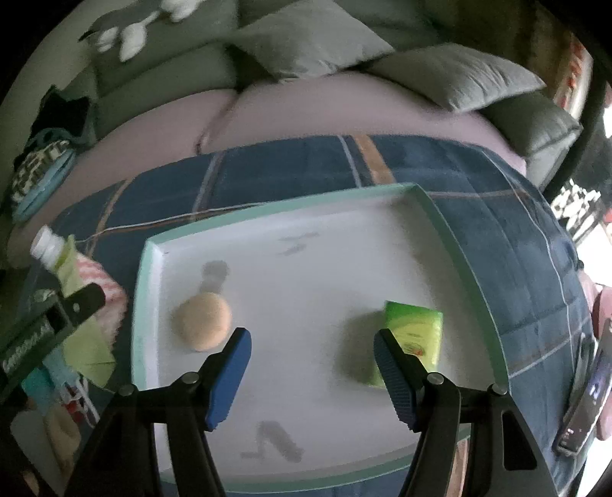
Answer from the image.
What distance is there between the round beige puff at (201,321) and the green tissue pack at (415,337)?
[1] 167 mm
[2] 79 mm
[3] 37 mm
[1]
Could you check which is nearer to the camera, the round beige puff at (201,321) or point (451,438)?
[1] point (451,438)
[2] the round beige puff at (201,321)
[1]
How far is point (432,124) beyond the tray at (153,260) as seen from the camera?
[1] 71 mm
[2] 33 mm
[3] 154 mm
[3]
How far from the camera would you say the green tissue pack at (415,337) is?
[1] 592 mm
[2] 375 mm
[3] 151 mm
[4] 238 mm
[3]
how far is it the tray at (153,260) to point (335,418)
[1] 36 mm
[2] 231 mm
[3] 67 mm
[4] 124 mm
[2]
